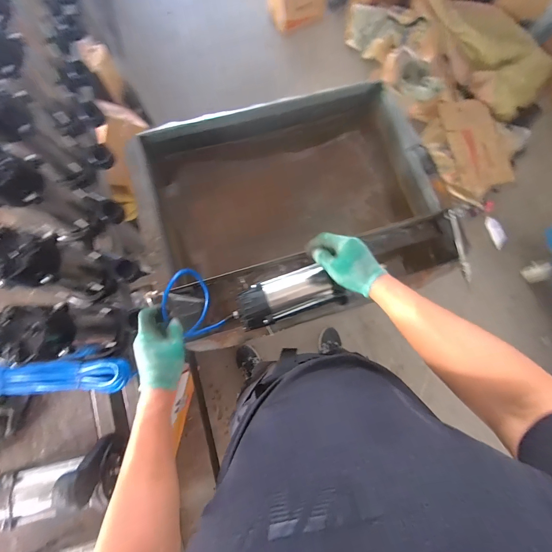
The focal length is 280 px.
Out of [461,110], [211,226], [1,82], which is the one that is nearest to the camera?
[1,82]

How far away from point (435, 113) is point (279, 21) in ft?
3.38

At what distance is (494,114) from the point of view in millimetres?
1495

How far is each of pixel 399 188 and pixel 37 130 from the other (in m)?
0.88

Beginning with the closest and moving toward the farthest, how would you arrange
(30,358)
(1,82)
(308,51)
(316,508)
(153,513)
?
(316,508) → (153,513) → (30,358) → (1,82) → (308,51)

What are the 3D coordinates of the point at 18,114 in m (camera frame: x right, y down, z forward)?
(-0.471, -0.295, 0.508)

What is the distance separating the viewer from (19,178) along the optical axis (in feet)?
1.53

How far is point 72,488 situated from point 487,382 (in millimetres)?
617

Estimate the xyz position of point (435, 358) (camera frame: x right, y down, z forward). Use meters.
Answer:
(0.226, 0.116, 0.393)

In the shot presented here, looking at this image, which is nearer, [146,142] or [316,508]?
[316,508]

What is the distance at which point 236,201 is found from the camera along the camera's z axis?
0.83 metres

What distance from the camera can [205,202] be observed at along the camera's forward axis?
814 millimetres

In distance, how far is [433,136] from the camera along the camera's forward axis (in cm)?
149.1

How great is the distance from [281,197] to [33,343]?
0.66 m

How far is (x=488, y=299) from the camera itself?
4.755 ft

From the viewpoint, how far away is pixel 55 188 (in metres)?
0.58

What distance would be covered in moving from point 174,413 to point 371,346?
900 millimetres

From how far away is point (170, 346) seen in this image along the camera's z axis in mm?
455

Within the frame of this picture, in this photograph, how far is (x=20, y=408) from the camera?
58.9 cm

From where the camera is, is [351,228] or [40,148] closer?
[40,148]

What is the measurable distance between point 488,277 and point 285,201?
1.26 metres

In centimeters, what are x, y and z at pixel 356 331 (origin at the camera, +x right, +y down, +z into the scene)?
(38.6, 26.6, 132.7)

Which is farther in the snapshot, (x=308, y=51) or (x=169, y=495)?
(x=308, y=51)
